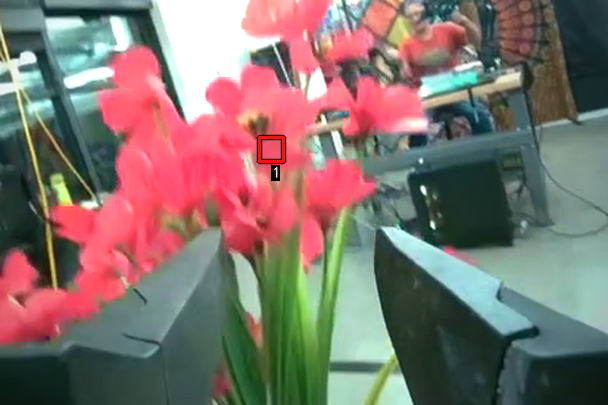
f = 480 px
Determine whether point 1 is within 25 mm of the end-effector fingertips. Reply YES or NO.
NO

